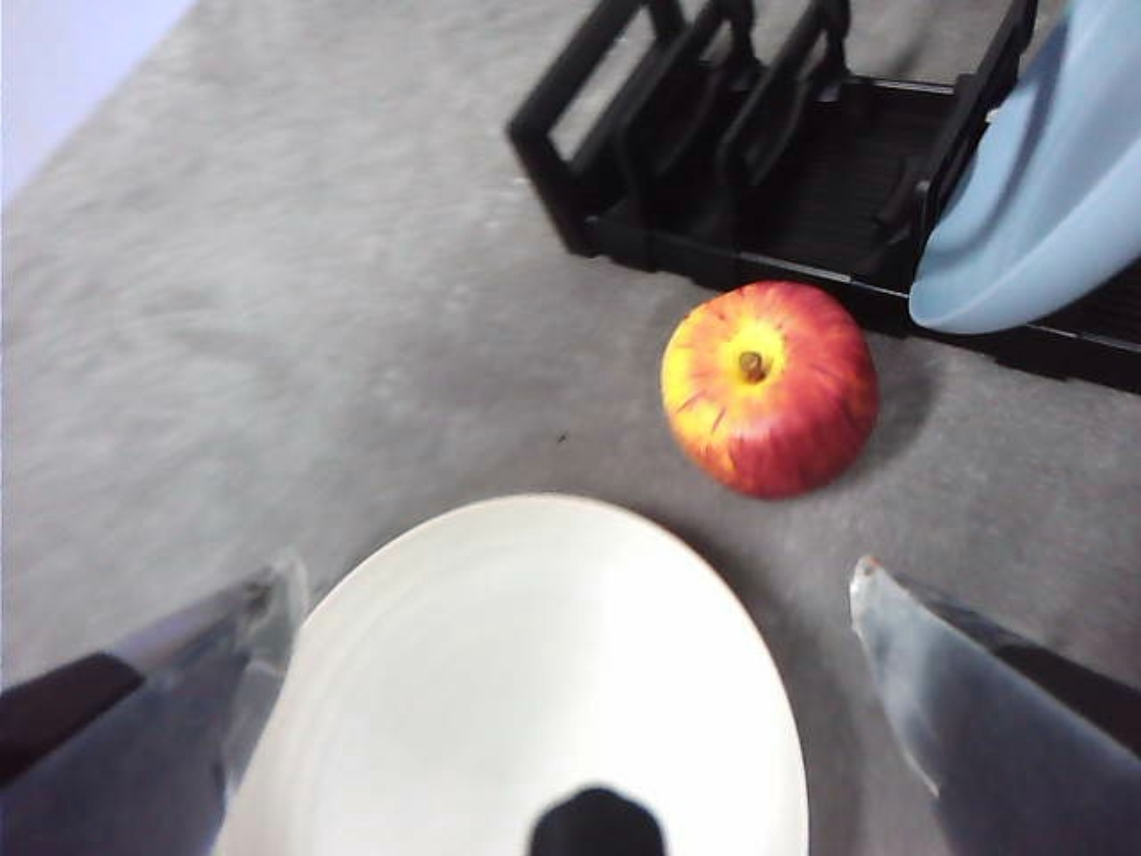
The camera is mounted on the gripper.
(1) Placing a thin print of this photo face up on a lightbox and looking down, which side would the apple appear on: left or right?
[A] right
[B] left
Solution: [A]
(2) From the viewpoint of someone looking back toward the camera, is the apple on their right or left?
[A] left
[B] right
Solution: [A]
